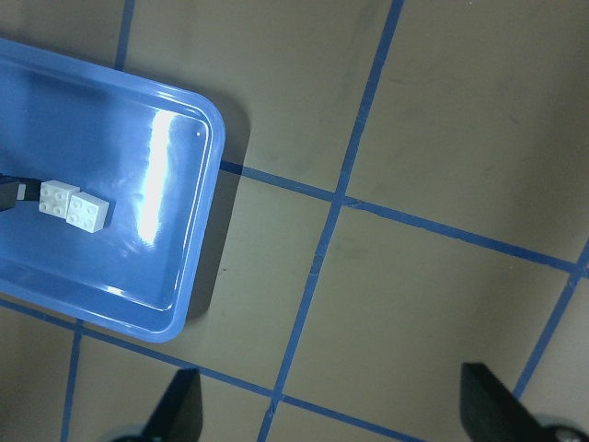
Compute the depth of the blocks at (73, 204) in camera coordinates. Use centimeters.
44.1cm
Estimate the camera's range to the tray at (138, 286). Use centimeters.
47.5cm
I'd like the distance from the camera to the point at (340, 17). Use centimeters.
38.1cm
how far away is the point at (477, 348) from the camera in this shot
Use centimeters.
43.7cm
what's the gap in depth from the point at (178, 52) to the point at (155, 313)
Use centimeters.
6.4cm
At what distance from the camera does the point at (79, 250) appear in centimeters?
47.5cm
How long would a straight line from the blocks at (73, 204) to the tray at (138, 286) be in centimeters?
11.1cm
